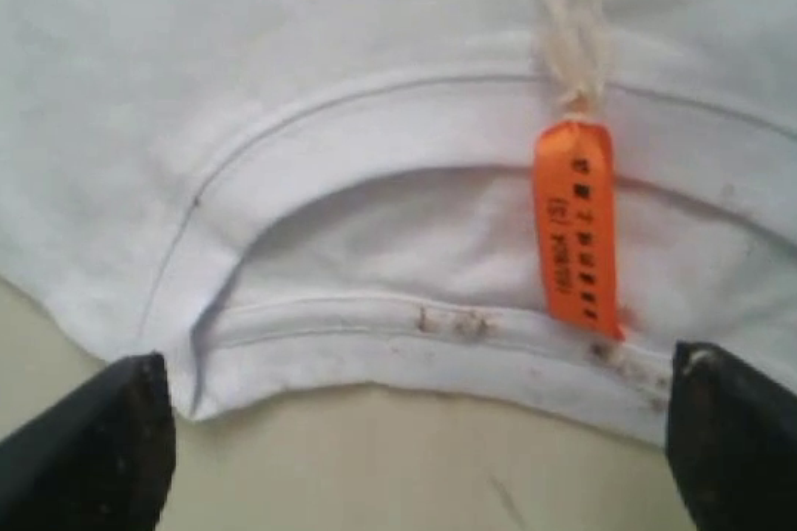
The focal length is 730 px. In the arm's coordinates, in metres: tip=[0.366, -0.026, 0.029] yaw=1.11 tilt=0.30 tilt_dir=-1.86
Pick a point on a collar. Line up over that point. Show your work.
Collar: pixel (385, 329)
Going straight down, the gripper lands at: (473, 281)
Gap right in the picture ≈ -0.021 m
Gap up in the picture ≈ -0.017 m
Picture right, in the arm's axes = (cos(yaw), sin(yaw)) = (cos(1.11), sin(1.11)) = (0.445, 0.896)
Picture up, in the arm's axes = (-sin(yaw), cos(yaw)) = (-0.896, 0.445)
Move = gap right × picture right + gap up × picture up = -0.021 × (0.445, 0.896) + (-0.017) × (-0.896, 0.445) = (0.006, -0.026) m
New position = tip + move = (0.366, -0.026) + (0.006, -0.026) = (0.372, -0.052) m
Distance to move = √(0.006² + (-0.026)²) = 0.027 m
Already lined up (within 0.02 m)? 0.027 ≥ 0.02, so no
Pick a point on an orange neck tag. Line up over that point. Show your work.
Orange neck tag: pixel (578, 230)
Going straight down, the gripper lands at: (473, 281)
Gap right in the picture ≈ 0.022 m
Gap up in the picture ≈ 0.022 m
Picture right, in the arm's axes = (cos(yaw), sin(yaw)) = (cos(1.11), sin(1.11)) = (0.445, 0.896)
Picture up, in the arm's axes = (-sin(yaw), cos(yaw)) = (-0.896, 0.445)
Move = gap right × picture right + gap up × picture up = 0.022 × (0.445, 0.896) + 0.022 × (-0.896, 0.445) = (-0.010, 0.030) m
New position = tip + move = (0.366, -0.026) + (-0.010, 0.030) = (0.356, 0.004) m
Distance to move = √((-0.010)² + 0.030²) = 0.032 m
Already lined up (within 0.02 m)? 0.032 ≥ 0.02, so no
